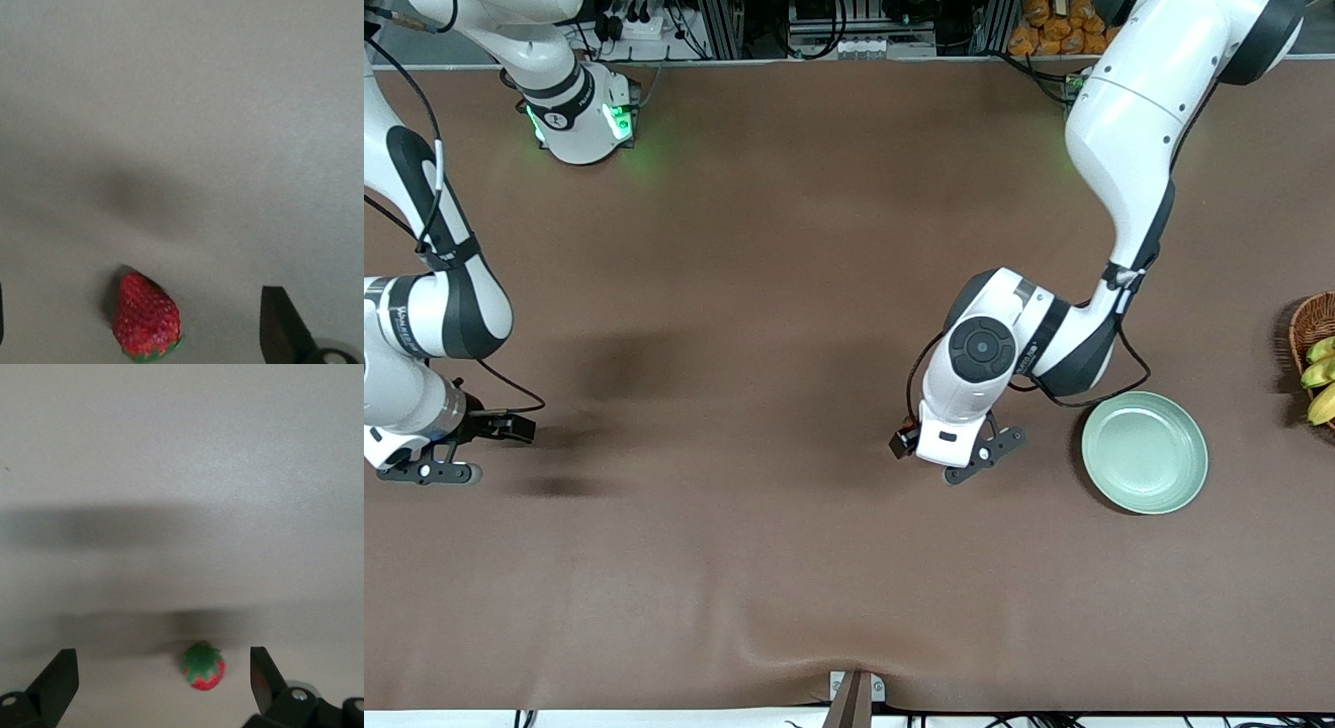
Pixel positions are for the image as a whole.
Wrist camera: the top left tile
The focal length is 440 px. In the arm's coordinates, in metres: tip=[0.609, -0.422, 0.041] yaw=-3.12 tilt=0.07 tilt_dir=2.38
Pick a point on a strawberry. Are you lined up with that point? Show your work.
Strawberry: at (146, 318)
Spot straight below the gripper: (133, 262)
Error right in the picture ≈ 0.006 m
Error up in the picture ≈ -0.020 m
Picture right, in the arm's axes = (cos(yaw), sin(yaw)) = (cos(-3.12), sin(-3.12)) = (-1.000, -0.022)
Picture up, in the arm's axes = (-sin(yaw), cos(yaw)) = (0.022, -1.000)
Move = error right × picture right + error up × picture up = 0.006 × (-1.000, -0.022) + (-0.020) × (0.022, -1.000) = (-0.006, 0.020) m
New position = tip + move = (0.609, -0.422) + (-0.006, 0.020) = (0.603, -0.402) m
Length of the move = √((-0.006)² + 0.020²) = 0.021 m
Lined up (within 0.02 m)? 0.021 ≥ 0.02, so no
